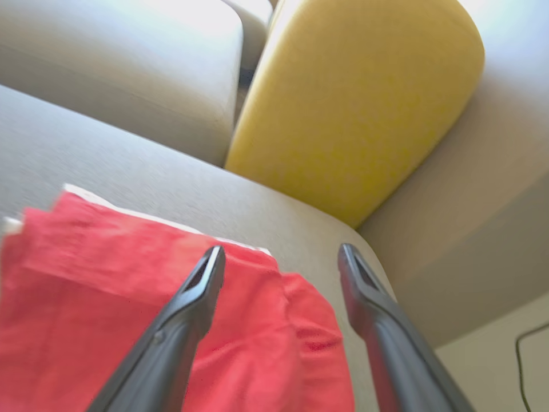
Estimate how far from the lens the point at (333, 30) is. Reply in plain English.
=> From where the picture was taken, the point at (333, 30) is about 14.4 inches away.
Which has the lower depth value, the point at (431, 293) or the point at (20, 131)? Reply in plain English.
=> Comparing how far the point at (431, 293) and the point at (20, 131) are from the camera, the nearer is the point at (20, 131).
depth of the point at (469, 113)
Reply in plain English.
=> The range from the camera to the point at (469, 113) is 15.7 inches.
